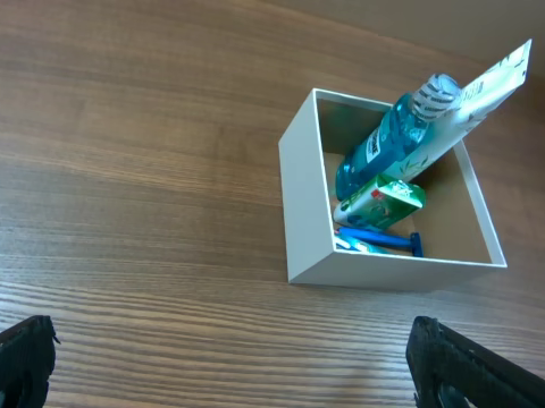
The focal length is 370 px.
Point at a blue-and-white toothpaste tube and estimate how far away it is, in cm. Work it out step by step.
Position in the image: (496, 84)
Endpoints: (453, 103), (475, 126)
Size in the image = √((475 - 453)² + (126 - 103)²) = 32 px
Physical size ≈ 3.0 cm
Distance from the camera = focal length × physical size / size in the image = 370 × 3.0 / 32 = 34.7 cm
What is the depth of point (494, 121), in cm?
62.2
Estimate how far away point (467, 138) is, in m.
0.582
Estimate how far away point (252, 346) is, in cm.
35.5
